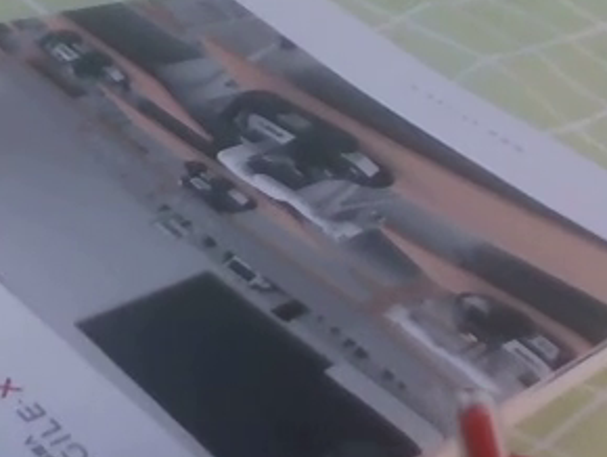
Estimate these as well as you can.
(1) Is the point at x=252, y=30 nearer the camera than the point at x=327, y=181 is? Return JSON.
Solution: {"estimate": false}
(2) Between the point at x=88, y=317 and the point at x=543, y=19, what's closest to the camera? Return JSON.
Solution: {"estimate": "point at x=88, y=317"}
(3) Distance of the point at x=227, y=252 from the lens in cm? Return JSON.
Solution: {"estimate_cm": 35.7}
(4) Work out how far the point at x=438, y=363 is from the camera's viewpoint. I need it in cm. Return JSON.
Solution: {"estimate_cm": 34.1}
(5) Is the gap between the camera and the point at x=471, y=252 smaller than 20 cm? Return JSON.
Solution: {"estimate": false}
